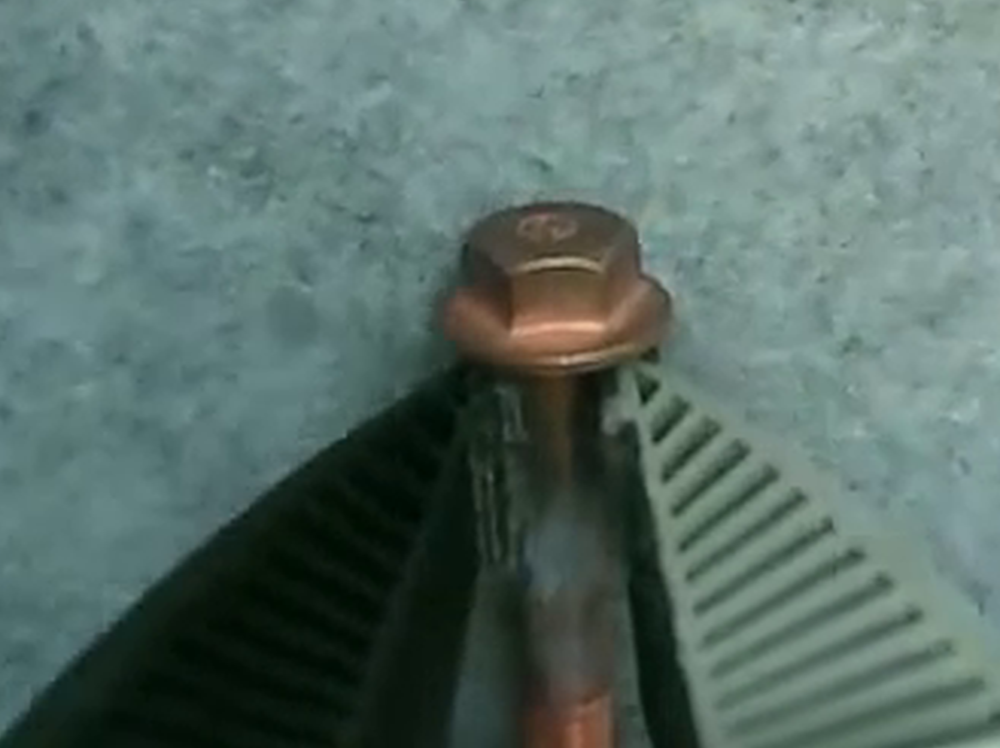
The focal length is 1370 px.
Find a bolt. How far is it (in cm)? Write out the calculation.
Location: (554, 290)
Edge pixels: (448, 288), (664, 288)
Size in the image = 664 - 448 = 216 px
Physical size ≈ 1.8 cm
Distance = focal length * physical size / size in the image = 1370 * 1.8 / 216 = 11.4 cm
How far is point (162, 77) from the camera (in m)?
0.111
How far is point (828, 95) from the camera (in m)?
0.114
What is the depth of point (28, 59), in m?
0.110
